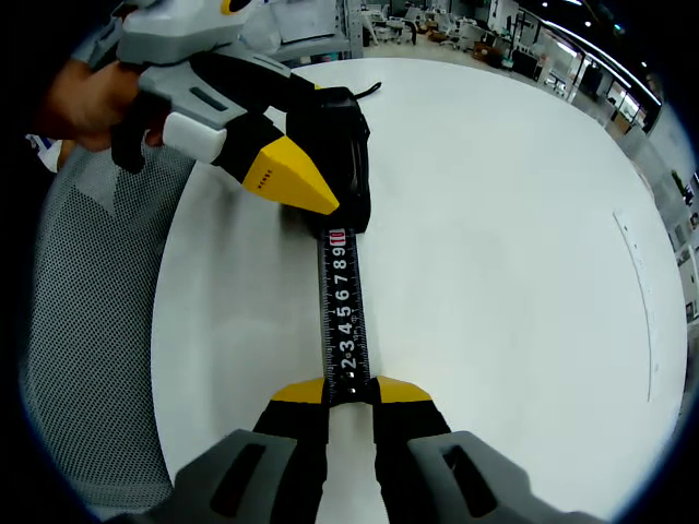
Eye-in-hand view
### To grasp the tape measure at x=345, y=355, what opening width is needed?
It measures about 2.3 centimetres.

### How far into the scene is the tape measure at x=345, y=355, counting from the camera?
Approximately 11.6 centimetres.

